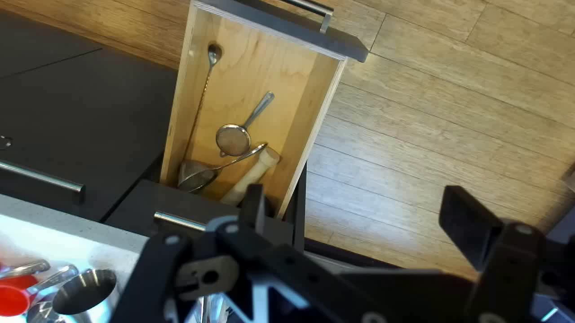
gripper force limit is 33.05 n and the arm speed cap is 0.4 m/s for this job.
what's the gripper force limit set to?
33.05 n
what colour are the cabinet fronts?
dark grey, nearly black
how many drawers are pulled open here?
there is one open drawer.
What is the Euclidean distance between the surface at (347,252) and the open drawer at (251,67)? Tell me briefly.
Close to 1202 mm.
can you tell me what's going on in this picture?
a black gripper is above a kitchen counter, looking down at a pulled-out drawer with a few utensils in it, with a wood floor below and metal and red kitchenware on the counter.
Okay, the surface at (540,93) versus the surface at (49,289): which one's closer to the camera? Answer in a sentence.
The surface at (49,289) is nearer the lens.
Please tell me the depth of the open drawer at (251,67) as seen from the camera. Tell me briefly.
638 mm, roughly.
